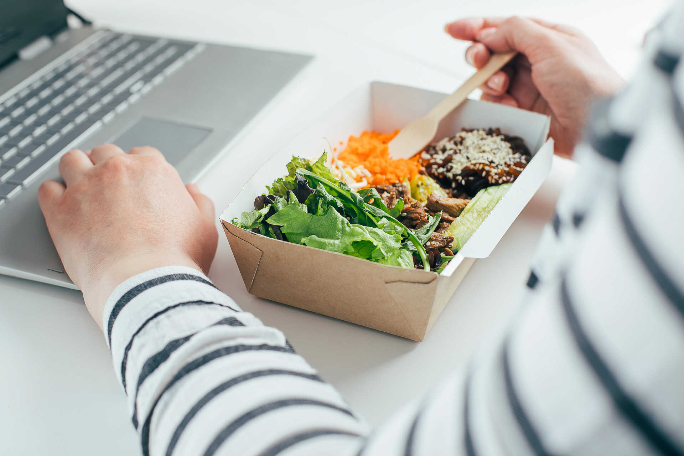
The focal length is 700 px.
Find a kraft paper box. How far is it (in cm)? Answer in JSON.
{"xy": [363, 276], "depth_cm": 36.8}
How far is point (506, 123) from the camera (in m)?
0.52
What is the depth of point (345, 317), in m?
0.40
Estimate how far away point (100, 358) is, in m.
0.39
